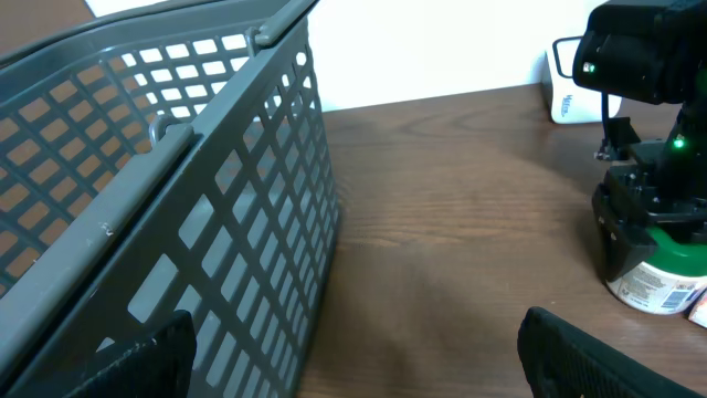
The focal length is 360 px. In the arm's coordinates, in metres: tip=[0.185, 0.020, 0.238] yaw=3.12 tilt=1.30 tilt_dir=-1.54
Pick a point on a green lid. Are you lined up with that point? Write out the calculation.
Green lid: at (678, 259)
Where the gripper would land if lowered straight down: below the image
Offset right in the image ~ 0.213 m
Offset up in the image ~ 0.121 m
Image right, in the arm's axes = (cos(yaw), sin(yaw)) = (cos(3.12), sin(3.12)) = (-1.000, 0.022)
Image up, in the arm's axes = (-sin(yaw), cos(yaw)) = (-0.022, -1.000)
Move = offset right * image right + offset up * image up = 0.213 * (-1.000, 0.022) + 0.121 * (-0.022, -1.000) = (-0.216, -0.116) m
New position = tip + move = (0.185, 0.020) + (-0.216, -0.116) = (-0.031, -0.096) m
Distance to move = sqrt((-0.216)**2 + (-0.116)**2) = 0.245 m
Lined up (within 0.02 m)? 0.245 >= 0.02, so no
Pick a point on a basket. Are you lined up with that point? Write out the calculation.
Basket: at (170, 215)
Where the gripper would land if lowered straight down: below the image
Offset right in the image ~ -0.072 m
Offset up in the image ~ 0.049 m
Image right, in the arm's axes = (cos(yaw), sin(yaw)) = (cos(3.12), sin(3.12)) = (-1.000, 0.022)
Image up, in the arm's axes = (-sin(yaw), cos(yaw)) = (-0.022, -1.000)
Move = offset right * image right + offset up * image up = -0.072 * (-1.000, 0.022) + 0.049 * (-0.022, -1.000) = (0.071, -0.051) m
New position = tip + move = (0.185, 0.020) + (0.071, -0.051) = (0.256, -0.031) m
Distance to move = sqrt(0.071**2 + (-0.051)**2) = 0.087 m
Lined up (within 0.02 m)? 0.087 >= 0.02, so no
